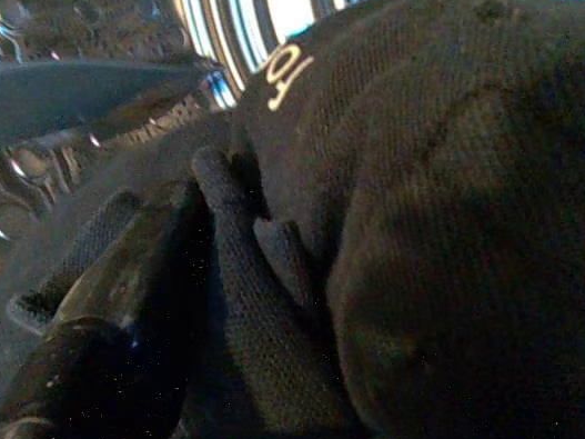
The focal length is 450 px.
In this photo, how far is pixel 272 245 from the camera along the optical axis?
77 mm

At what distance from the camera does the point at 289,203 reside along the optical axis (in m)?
0.080

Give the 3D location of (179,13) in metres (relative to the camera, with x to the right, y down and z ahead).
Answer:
(-0.116, -0.211, 0.444)

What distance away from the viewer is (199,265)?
0.078 m

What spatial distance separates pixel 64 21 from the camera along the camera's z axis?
1.091ft

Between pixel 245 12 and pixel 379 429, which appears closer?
pixel 379 429

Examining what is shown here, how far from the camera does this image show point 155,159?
128 millimetres

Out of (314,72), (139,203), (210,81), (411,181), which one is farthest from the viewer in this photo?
(210,81)

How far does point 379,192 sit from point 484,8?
2.9 cm

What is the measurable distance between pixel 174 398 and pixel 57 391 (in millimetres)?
20

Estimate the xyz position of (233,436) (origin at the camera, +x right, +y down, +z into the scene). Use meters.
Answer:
(-0.009, 0.032, 0.067)

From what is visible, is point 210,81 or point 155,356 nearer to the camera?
point 155,356

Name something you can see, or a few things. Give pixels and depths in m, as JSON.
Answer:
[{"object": "dark knitted garment", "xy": [444, 182], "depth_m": 0.056}]

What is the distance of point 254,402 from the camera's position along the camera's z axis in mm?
69

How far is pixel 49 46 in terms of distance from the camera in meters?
0.323

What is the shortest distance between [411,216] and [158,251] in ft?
0.125

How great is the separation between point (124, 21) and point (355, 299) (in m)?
0.400

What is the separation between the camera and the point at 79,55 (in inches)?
13.51
